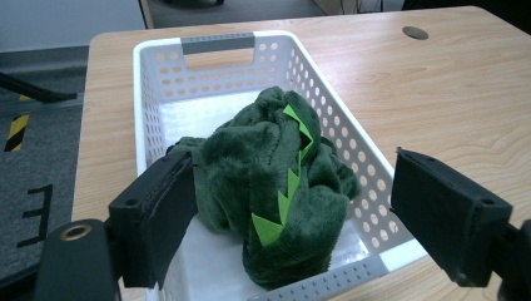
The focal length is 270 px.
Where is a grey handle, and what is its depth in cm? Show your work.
Pixel: (233, 40)
Endpoints: (182, 46), (254, 40)
Size in pixels = √((254 - 182)² + (46 - 40)²) = 72 px
Physical size ≈ 7.8 cm
Depth = focal length × physical size / size in pixels = 270 × 7.8 / 72 = 29.2 cm
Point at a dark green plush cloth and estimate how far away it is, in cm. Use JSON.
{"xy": [246, 158], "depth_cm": 18.1}
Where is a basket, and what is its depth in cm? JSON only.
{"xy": [188, 98], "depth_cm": 32.6}
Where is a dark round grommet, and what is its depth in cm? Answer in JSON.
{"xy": [412, 31], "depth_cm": 50.4}
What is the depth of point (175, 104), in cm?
32.2
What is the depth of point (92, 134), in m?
0.287
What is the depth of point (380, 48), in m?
0.454
